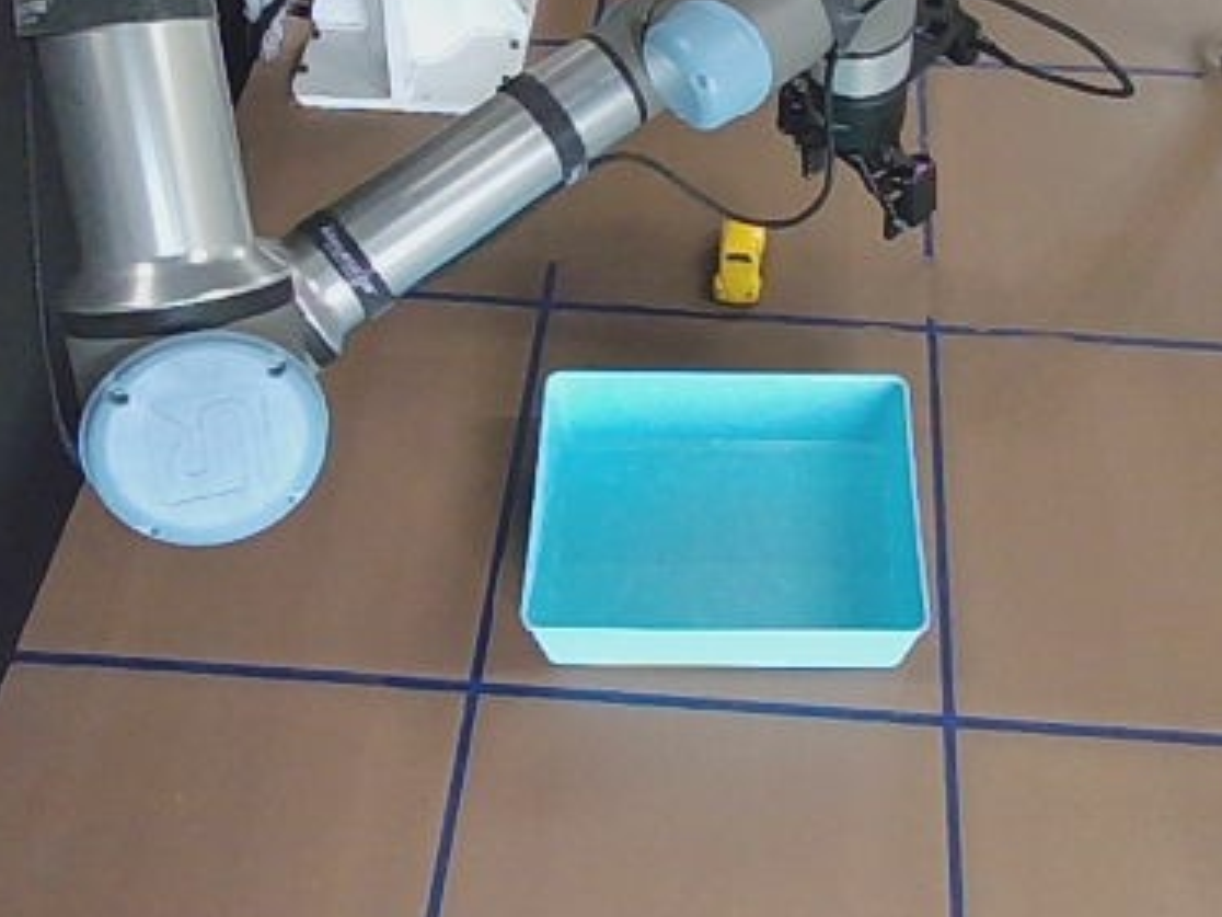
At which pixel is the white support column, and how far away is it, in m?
(408, 11), 1.371 m
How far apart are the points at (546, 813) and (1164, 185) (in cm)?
92.7
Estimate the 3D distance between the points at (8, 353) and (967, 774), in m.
0.958
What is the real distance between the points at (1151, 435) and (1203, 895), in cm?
41.3
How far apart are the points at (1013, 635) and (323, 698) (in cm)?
59.0
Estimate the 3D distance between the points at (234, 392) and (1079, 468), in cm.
80.5
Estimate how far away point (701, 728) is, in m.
1.003
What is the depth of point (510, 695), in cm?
102.1
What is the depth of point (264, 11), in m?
1.437
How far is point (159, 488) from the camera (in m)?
0.602
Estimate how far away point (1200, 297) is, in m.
1.265
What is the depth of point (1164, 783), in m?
0.979
